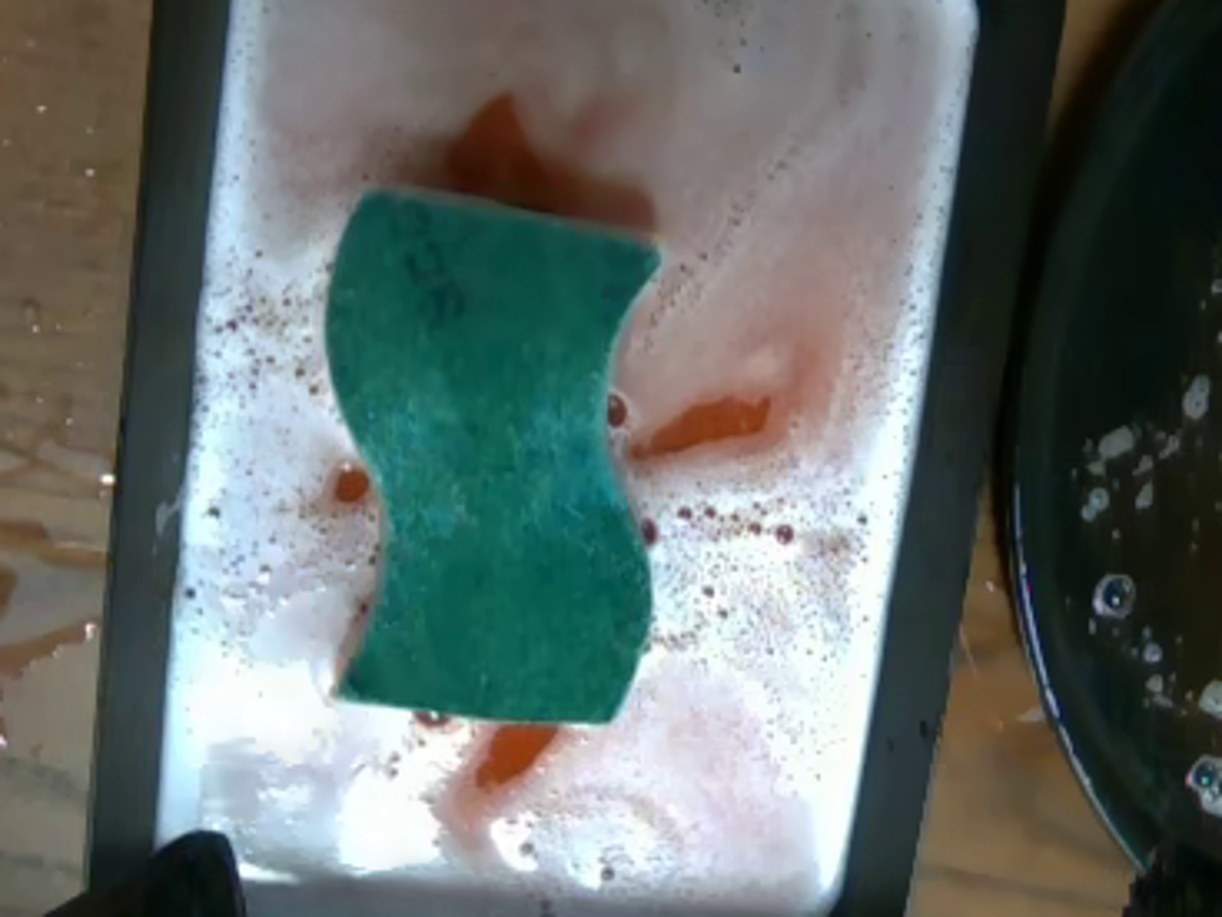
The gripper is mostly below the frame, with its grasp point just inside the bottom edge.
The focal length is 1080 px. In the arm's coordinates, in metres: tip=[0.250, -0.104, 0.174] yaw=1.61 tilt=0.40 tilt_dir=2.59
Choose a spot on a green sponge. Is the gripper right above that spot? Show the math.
Green sponge: pixel (489, 463)
Spot straight below the gripper: (531, 571)
Offset right in the image ≈ -0.009 m
Offset up in the image ≈ 0.025 m
Image right, in the arm's axes = (cos(yaw), sin(yaw)) = (cos(1.61), sin(1.61)) = (-0.039, 0.999)
Image up, in the arm's axes = (-sin(yaw), cos(yaw)) = (-0.999, -0.039)
Move = offset right × image right + offset up × image up = -0.009 × (-0.039, 0.999) + 0.025 × (-0.999, -0.039) = (-0.025, -0.010) m
New position = tip + move = (0.250, -0.104) + (-0.025, -0.010) = (0.225, -0.114) m
Length of the move = √((-0.025)² + (-0.010)²) = 0.027 m
Lined up (within 0.02 m)? 0.027 ≥ 0.02, so no
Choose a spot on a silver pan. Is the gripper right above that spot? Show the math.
Silver pan: pixel (1014, 247)
Spot straight below the gripper: (531, 571)
Offset right in the image ≈ 0.125 m
Offset up in the image ≈ 0.079 m
Image right, in the arm's axes = (cos(yaw), sin(yaw)) = (cos(1.61), sin(1.61)) = (-0.039, 0.999)
Image up, in the arm's axes = (-sin(yaw), cos(yaw)) = (-0.999, -0.039)
Move = offset right × image right + offset up × image up = 0.125 × (-0.039, 0.999) + 0.079 × (-0.999, -0.039) = (-0.084, 0.122) m
New position = tip + move = (0.250, -0.104) + (-0.084, 0.122) = (0.166, 0.018) m
Length of the move = √((-0.084)² + 0.122²) = 0.148 m
Lined up (within 0.02 m)? 0.148 ≥ 0.02, so no
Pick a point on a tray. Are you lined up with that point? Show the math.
Tray: pixel (884, 712)
Spot straight below the gripper: (531, 571)
Offset right in the image ≈ 0.093 m
Offset up in the image ≈ -0.043 m
Image right, in the arm's axes = (cos(yaw), sin(yaw)) = (cos(1.61), sin(1.61)) = (-0.039, 0.999)
Image up, in the arm's axes = (-sin(yaw), cos(yaw)) = (-0.999, -0.039)
Move = offset right × image right + offset up × image up = 0.093 × (-0.039, 0.999) + (-0.043) × (-0.999, -0.039) = (0.039, 0.095) m
New position = tip + move = (0.250, -0.104) + (0.039, 0.095) = (0.289, -0.009) m
Length of the move = √(0.039² + 0.095²) = 0.103 m
Lined up (within 0.02 m)? 0.103 ≥ 0.02, so no
